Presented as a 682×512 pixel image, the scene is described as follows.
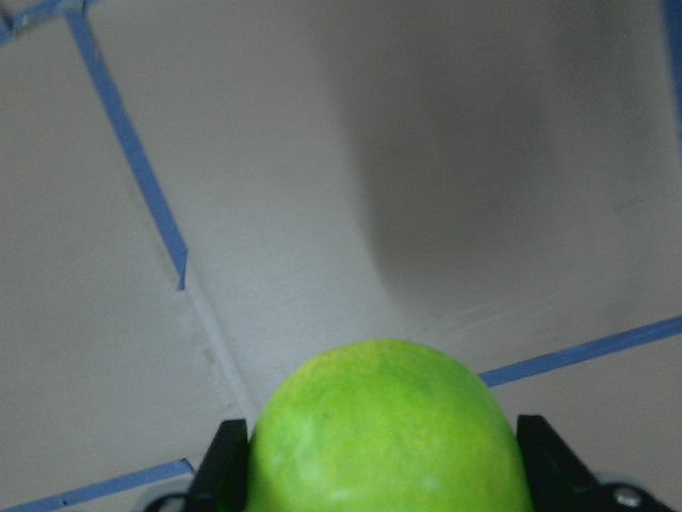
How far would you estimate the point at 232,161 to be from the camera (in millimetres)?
235

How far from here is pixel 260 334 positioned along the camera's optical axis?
10.29 inches

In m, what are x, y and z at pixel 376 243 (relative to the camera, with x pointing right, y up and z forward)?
(0.016, 0.006, 0.243)

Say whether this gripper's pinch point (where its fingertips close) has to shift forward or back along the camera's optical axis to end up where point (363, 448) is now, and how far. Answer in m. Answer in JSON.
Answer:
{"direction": "back", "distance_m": 0.032}

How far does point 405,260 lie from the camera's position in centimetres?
24.5

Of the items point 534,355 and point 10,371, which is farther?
point 10,371

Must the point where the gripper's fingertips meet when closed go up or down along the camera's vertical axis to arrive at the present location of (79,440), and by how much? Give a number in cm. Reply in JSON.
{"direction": "down", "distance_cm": 5.0}

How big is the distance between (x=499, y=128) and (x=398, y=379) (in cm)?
13.7

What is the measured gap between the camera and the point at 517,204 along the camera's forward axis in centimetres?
23.4

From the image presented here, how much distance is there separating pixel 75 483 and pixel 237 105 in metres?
0.25

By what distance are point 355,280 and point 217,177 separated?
8.4cm

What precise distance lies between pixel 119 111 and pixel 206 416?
167 millimetres

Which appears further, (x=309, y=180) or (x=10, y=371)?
(x=10, y=371)

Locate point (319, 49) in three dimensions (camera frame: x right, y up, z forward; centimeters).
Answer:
(-1.1, 9.1, 21.9)

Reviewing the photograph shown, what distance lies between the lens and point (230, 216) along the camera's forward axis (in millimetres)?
243

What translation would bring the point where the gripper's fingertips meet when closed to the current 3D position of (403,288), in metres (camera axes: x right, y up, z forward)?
(0.018, 0.041, 0.089)

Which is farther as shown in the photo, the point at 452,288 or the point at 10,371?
the point at 10,371

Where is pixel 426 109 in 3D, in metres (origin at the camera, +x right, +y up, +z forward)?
(0.038, 0.066, 0.223)

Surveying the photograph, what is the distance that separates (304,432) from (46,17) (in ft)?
0.71

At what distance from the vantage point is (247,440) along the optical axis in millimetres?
158

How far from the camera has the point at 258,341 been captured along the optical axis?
26.3cm

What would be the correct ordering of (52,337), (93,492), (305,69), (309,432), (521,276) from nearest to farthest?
(309,432) < (305,69) < (521,276) < (52,337) < (93,492)

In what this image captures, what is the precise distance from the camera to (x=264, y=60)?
0.22 m

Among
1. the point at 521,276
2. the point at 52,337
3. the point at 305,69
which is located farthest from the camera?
the point at 52,337

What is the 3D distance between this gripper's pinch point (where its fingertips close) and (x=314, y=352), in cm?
10.6

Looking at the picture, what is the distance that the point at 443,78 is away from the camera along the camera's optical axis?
21.9 cm

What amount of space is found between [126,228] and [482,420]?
0.19 m
